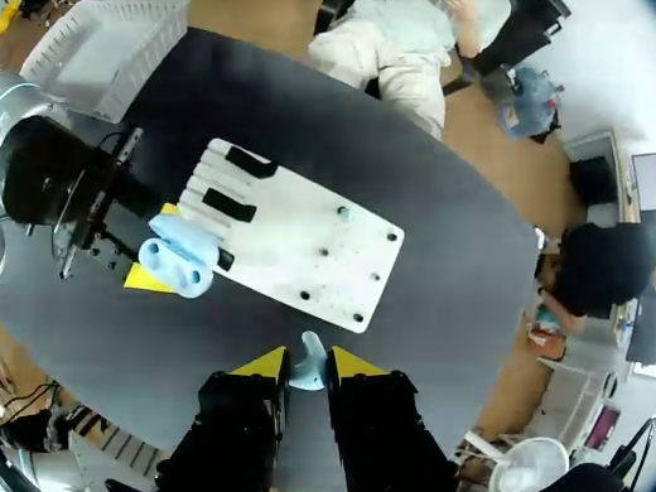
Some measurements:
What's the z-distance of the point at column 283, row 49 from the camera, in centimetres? 112.8 cm.
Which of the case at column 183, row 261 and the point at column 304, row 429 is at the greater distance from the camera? The point at column 304, row 429.
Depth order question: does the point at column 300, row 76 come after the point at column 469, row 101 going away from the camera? No.
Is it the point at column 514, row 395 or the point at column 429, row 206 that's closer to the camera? The point at column 429, row 206.
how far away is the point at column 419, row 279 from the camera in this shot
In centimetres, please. 38.9 cm.
